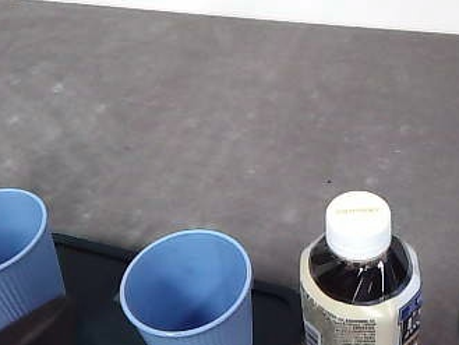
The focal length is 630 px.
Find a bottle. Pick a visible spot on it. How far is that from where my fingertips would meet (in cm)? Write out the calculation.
Where the fingertips would meet: pixel (271, 314), depth ~ 12.3 cm
Bottle: pixel (359, 273), depth ~ 29.7 cm
Ahead = object depth - fingertip depth = 29.7 - 12.3 = 17.4 cm
Right of the fingertips ~ 4.3 cm
Down from the fingertips ~ 2.3 cm
Straight-line distance = sqrt(ahead**2 + right**2 + down**2) = sqrt(17.4**2 + 4.3**2 + 2.3**2) = 18.1 cm
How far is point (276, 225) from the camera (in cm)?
56.5
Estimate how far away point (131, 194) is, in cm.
61.1
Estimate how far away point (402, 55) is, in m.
0.745
